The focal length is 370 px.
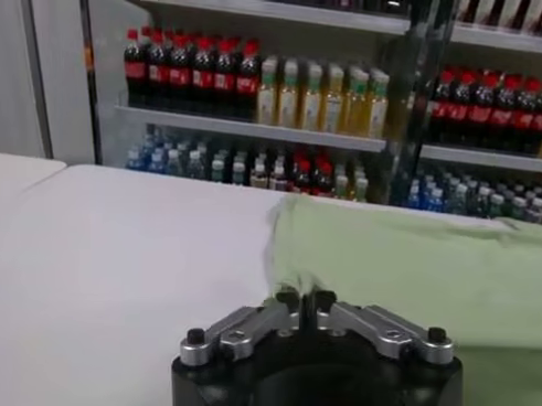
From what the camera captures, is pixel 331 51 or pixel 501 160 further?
pixel 331 51

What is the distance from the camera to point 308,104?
1171 mm

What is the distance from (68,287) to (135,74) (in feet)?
3.356

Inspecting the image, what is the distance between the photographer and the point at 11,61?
5.803 feet

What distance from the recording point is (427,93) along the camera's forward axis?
103.1 centimetres

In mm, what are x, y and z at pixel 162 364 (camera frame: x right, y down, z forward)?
(-75, 111, 251)

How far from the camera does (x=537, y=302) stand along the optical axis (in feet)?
1.130

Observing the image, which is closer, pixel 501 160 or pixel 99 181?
pixel 99 181

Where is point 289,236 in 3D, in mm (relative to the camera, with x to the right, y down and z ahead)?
(22, 38, 415)

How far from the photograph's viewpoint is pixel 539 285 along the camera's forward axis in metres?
0.374

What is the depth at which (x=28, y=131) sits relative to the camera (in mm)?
1904

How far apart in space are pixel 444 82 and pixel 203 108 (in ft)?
2.522

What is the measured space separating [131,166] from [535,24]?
4.484 feet

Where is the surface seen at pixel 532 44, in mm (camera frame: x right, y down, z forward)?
(782, -472, 1062)

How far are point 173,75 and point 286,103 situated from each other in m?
0.366

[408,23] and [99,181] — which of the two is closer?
[99,181]

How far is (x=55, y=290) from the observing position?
30.3cm

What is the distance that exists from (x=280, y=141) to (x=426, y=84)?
0.578 meters

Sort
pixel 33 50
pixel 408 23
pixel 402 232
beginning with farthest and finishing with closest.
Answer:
pixel 33 50
pixel 408 23
pixel 402 232

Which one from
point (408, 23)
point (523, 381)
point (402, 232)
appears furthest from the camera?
point (408, 23)

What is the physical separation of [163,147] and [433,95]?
93.6 cm

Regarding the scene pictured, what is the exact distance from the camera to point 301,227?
436mm

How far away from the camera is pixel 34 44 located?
1714mm
